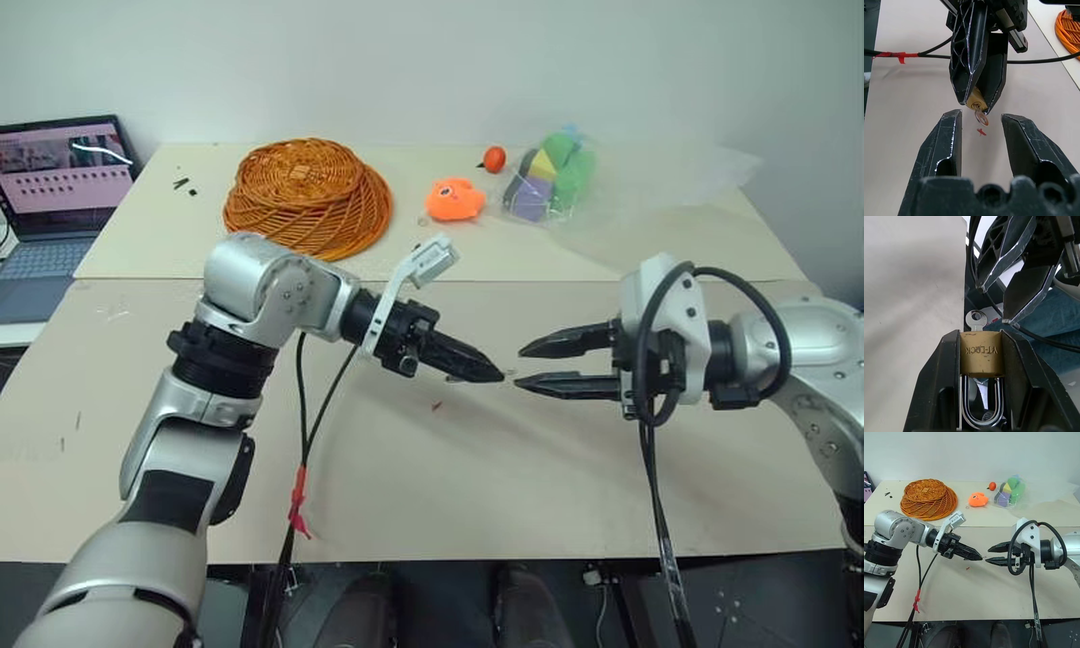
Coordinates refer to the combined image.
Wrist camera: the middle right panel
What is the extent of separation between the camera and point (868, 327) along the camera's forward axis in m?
0.19

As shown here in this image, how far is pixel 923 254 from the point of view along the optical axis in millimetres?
336

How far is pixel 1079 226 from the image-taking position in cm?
12.4

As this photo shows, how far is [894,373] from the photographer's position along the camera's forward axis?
19.0 centimetres

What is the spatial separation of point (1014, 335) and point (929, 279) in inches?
10.08

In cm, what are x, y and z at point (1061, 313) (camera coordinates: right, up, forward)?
(36.2, 4.3, 73.7)

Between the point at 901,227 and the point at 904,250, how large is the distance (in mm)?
59

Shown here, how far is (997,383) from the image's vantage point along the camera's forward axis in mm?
90

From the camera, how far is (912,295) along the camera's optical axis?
26.5 centimetres

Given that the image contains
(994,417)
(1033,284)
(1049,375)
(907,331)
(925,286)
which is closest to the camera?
(1049,375)

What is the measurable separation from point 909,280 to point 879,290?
6.0cm

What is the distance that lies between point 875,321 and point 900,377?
70 millimetres

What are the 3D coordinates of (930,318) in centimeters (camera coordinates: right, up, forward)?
(-6.4, 0.9, 27.4)

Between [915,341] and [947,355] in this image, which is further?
[915,341]

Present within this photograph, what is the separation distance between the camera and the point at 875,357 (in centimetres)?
18.1

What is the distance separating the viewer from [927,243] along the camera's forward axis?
361 millimetres

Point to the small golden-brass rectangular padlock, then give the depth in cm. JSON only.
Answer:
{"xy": [980, 353], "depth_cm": 9.2}

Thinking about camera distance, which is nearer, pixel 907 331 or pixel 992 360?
pixel 992 360
